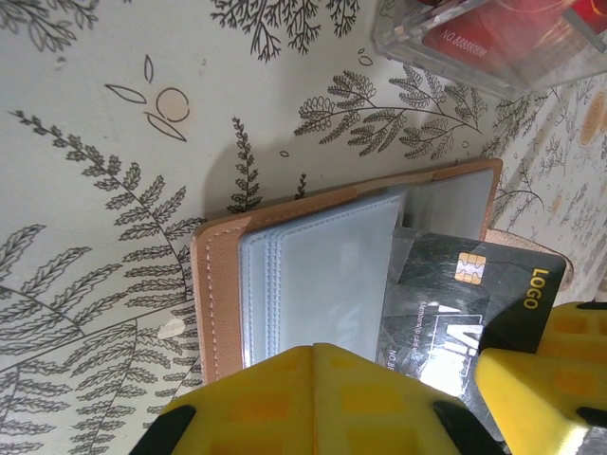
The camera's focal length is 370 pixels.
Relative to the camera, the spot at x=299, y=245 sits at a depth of 4.1 inches.
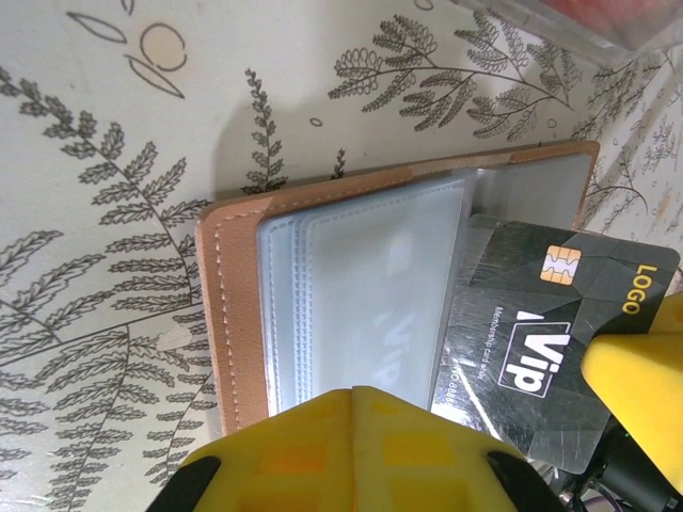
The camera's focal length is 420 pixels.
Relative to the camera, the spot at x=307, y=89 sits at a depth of 3.5 inches.
